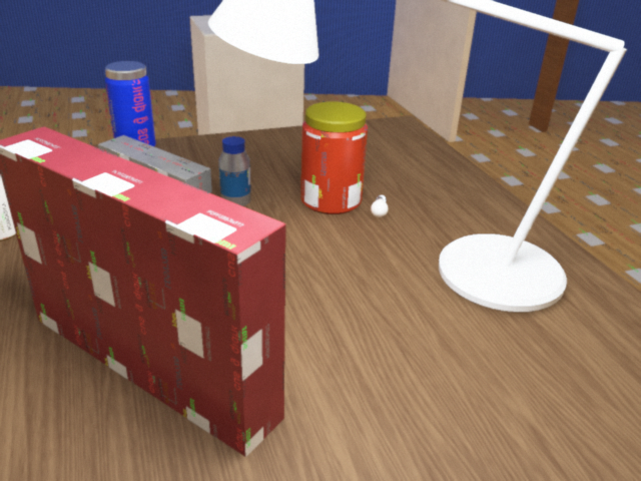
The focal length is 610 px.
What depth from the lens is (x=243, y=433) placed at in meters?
0.48

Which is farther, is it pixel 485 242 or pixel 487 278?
pixel 485 242

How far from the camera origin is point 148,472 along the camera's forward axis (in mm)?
478

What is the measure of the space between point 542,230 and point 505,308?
8.20 inches

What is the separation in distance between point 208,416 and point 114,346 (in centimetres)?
11.6

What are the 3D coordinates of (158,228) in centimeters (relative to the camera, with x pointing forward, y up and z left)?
(43.0, 0.8, 11.4)

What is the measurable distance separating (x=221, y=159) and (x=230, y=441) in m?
0.43

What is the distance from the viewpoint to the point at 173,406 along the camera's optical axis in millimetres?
530

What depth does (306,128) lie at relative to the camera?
794 mm

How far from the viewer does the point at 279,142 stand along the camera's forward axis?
104.7cm

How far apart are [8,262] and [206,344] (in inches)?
15.14

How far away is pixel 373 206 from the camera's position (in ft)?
2.72

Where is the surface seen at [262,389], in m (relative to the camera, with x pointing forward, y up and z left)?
(0.478, -0.116, 0.045)

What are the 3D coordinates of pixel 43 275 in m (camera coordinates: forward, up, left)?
(0.574, -0.032, 0.260)

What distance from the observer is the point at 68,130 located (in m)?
2.69

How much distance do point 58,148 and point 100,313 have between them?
146mm

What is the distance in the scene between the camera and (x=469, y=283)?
0.68 m

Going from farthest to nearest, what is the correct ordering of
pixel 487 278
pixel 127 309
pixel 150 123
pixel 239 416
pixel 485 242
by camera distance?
pixel 150 123
pixel 485 242
pixel 487 278
pixel 127 309
pixel 239 416

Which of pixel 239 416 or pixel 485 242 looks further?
pixel 485 242

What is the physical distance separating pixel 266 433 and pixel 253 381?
72mm

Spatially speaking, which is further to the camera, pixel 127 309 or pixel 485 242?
pixel 485 242

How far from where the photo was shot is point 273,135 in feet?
3.52

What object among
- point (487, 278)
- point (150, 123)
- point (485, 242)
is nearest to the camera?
point (487, 278)
